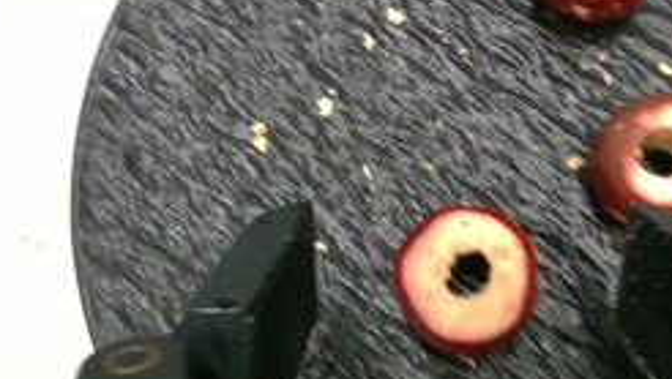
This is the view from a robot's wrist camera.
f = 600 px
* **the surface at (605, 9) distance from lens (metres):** 0.128
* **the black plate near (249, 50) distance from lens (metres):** 0.158
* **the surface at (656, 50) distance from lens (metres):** 0.133
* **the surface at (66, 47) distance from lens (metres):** 0.190
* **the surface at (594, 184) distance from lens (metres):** 0.124
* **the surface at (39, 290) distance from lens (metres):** 0.174
